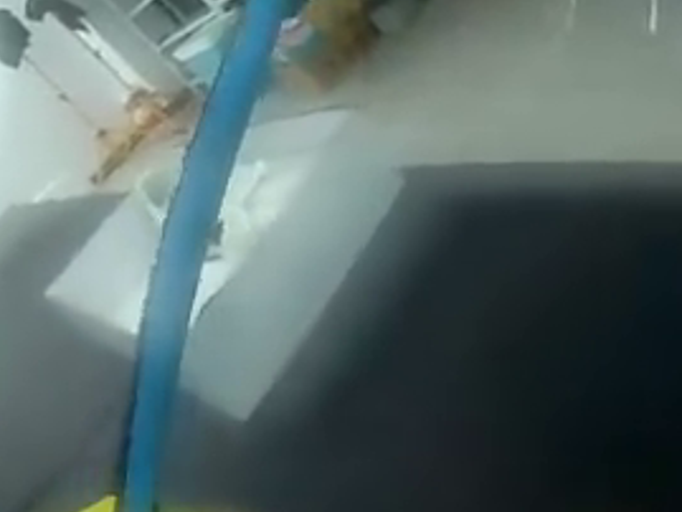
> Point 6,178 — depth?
Looking through the camera, point 6,178 is about 3.82 metres away.
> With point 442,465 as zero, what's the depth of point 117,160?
The depth of point 117,160 minus the depth of point 442,465 comes out to 4.18 metres.
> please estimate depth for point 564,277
The distance between the lens and point 564,277 is 0.36 metres.
